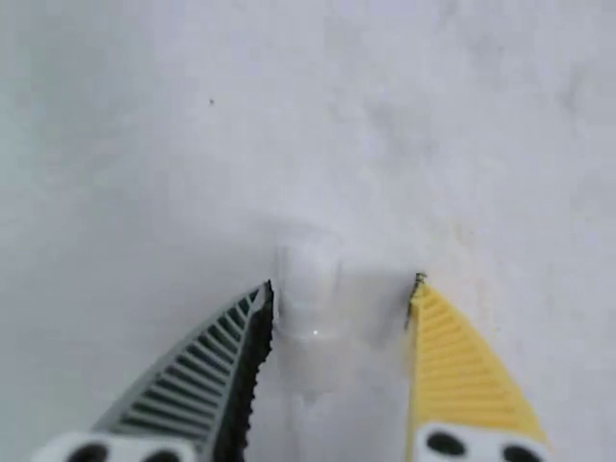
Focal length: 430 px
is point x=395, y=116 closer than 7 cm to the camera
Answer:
No.
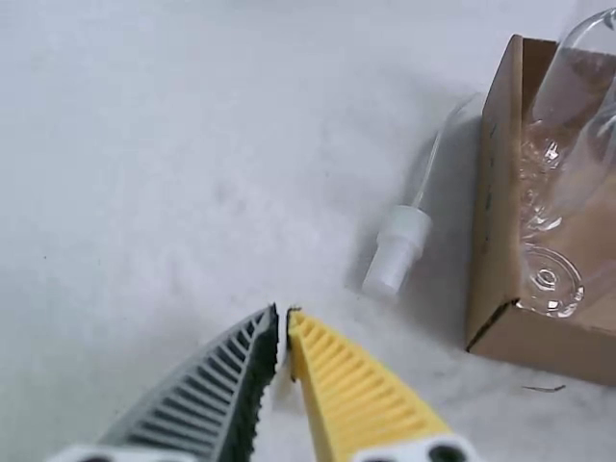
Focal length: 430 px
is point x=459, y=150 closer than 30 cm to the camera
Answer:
Yes.
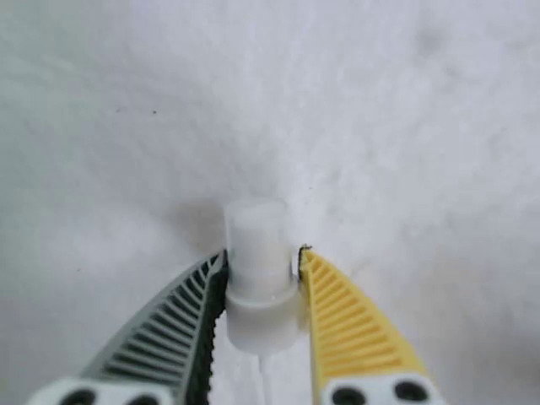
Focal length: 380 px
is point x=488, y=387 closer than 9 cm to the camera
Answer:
No.
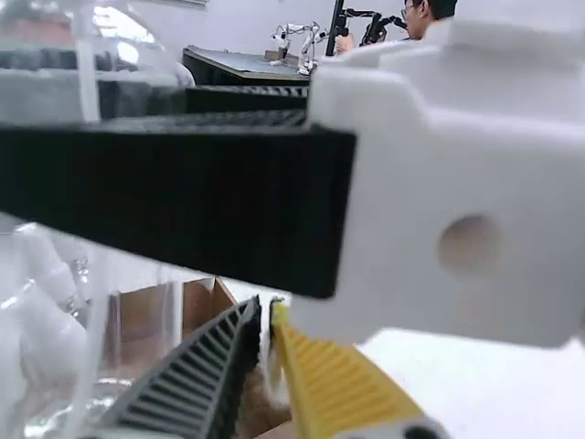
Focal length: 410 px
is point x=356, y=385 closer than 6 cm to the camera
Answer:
No.
